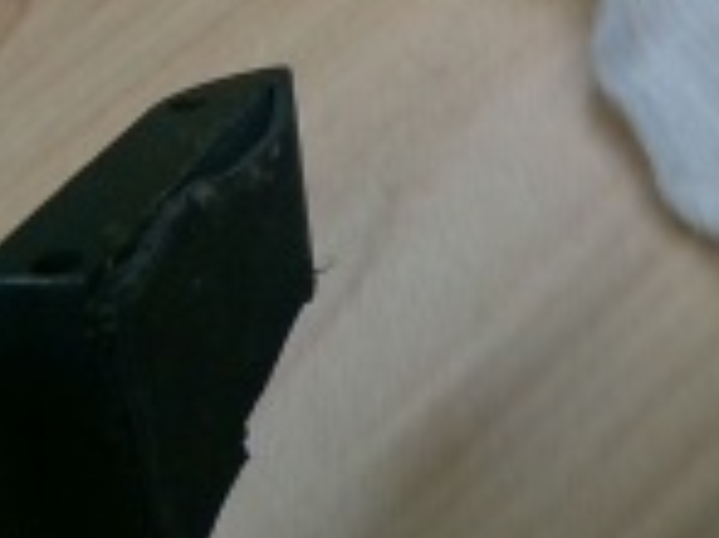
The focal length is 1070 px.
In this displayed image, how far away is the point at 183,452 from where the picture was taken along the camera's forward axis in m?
0.080

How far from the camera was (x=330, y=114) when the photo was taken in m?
0.147

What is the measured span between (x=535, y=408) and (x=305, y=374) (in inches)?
1.10

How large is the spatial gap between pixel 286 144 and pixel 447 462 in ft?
0.155

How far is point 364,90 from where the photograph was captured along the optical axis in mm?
148

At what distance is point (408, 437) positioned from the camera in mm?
128

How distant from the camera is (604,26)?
0.474 ft

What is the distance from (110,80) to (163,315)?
0.086 metres

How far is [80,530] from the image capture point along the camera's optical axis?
7.8 centimetres

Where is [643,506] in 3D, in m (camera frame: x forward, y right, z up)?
(0.120, 0.032, -0.027)

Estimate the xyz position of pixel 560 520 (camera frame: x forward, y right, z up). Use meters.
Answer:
(0.121, 0.023, -0.028)

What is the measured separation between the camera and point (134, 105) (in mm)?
154

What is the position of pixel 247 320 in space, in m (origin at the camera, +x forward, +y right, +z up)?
(0.090, -0.008, -0.004)

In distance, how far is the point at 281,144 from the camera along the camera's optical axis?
0.097 metres

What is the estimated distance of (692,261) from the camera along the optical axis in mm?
129
